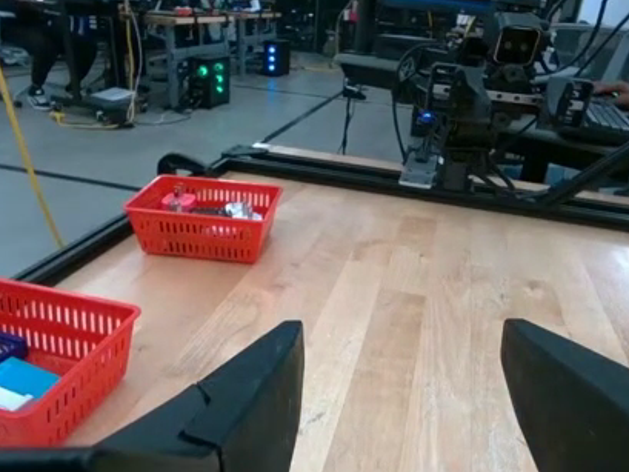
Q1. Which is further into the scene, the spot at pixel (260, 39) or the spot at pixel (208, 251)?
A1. spot at pixel (260, 39)

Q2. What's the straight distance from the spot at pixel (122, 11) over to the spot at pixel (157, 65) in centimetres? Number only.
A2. 53

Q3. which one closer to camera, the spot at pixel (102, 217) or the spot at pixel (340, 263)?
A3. spot at pixel (340, 263)

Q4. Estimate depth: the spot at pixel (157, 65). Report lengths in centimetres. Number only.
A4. 470

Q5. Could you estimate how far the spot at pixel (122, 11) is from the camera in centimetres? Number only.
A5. 429

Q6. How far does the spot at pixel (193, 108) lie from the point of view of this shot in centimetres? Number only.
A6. 482

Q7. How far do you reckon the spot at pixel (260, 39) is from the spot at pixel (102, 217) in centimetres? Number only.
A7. 349

